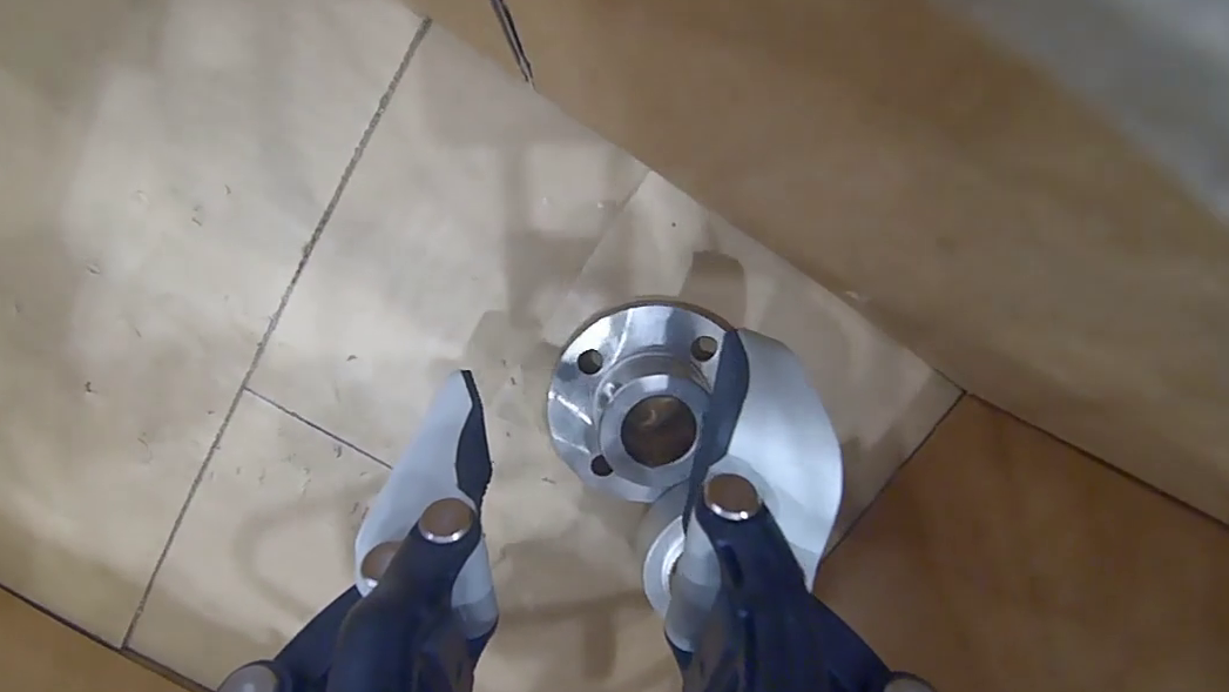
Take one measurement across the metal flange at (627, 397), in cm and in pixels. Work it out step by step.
Actual size ~ 5.7 cm
Endpoints: (602, 490), (655, 300)
Size in pixels = sqrt((655 - 602)**2 + (490 - 300)**2) = 197 px
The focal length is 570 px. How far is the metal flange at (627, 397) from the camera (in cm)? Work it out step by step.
Distance from the camera = focal length * actual size / size in pixels = 570 * 5.7 / 197 = 16.5 cm
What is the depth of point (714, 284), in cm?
15.2
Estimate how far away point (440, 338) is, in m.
0.156
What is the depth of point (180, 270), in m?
0.149
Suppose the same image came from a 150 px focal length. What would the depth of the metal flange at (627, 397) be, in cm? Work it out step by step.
Distance from the camera = focal length * actual size / size in pixels = 150 * 5.7 / 197 = 4.3 cm
